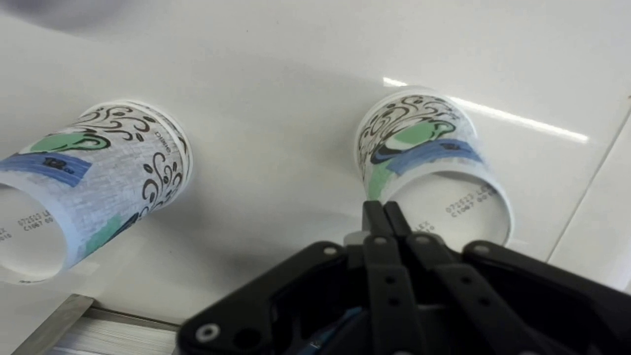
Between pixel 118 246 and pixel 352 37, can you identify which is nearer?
pixel 352 37

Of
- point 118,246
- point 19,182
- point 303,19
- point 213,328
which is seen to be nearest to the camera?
point 213,328

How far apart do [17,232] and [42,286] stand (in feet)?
0.704

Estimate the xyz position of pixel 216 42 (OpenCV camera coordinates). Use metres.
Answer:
(-0.073, -0.098, 0.257)

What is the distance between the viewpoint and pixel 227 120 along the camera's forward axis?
28.0 centimetres

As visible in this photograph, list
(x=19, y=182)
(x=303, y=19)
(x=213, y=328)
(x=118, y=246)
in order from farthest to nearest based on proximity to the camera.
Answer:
(x=118, y=246), (x=303, y=19), (x=19, y=182), (x=213, y=328)

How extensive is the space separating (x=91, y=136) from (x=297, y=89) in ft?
0.452

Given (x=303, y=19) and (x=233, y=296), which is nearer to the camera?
(x=233, y=296)

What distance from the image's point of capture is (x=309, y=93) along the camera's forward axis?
0.270 meters

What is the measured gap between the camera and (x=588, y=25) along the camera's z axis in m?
0.245

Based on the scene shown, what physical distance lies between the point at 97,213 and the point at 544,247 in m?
0.337

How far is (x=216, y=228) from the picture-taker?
32.0cm

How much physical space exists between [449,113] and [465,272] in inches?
5.99

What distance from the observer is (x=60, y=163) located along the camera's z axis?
187 mm

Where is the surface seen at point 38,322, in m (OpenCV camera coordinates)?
(-0.284, 0.145, 0.368)

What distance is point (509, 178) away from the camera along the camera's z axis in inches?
11.40

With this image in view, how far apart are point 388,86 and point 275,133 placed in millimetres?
92

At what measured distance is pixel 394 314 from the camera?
0.276 feet

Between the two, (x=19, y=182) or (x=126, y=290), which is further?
(x=126, y=290)

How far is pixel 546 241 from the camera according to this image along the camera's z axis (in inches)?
12.21

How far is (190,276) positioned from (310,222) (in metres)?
0.130

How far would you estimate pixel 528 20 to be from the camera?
0.245 meters

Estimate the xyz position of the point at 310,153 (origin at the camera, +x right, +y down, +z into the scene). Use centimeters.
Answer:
(-0.6, -2.2, 28.8)
